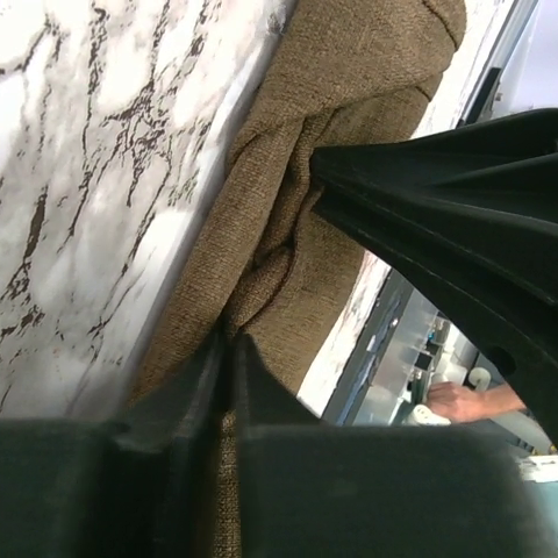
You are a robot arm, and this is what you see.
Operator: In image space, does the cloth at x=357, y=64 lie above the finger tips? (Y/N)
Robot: Y.
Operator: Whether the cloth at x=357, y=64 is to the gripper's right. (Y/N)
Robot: Y.
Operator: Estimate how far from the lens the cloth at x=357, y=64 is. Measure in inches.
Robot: 5.0 inches.
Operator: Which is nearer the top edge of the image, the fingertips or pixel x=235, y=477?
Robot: The fingertips.
